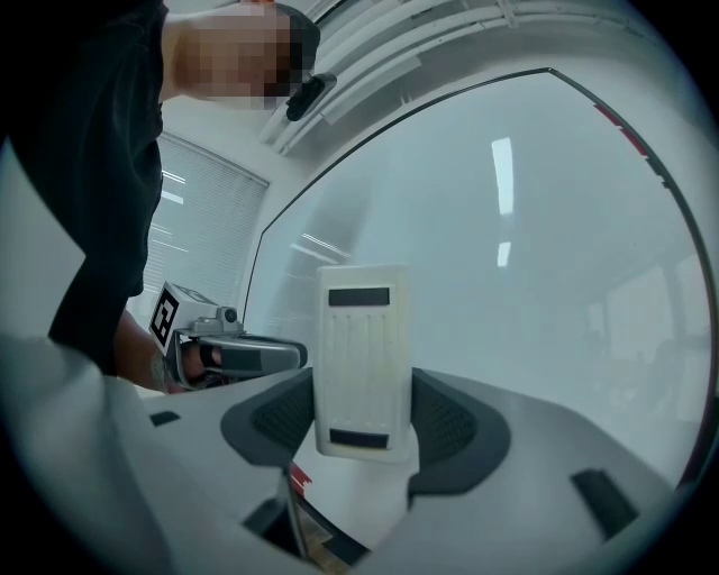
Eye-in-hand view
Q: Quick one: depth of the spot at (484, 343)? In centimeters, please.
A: About 13.8 centimeters.
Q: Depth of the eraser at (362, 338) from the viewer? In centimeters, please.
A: About 8.5 centimeters.
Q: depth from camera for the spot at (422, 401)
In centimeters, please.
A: About 6.9 centimeters.
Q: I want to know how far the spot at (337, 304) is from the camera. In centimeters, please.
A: About 9.0 centimeters.
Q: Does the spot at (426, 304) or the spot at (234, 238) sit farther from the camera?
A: The spot at (234, 238).
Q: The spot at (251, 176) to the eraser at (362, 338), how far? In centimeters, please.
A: About 163.0 centimeters.
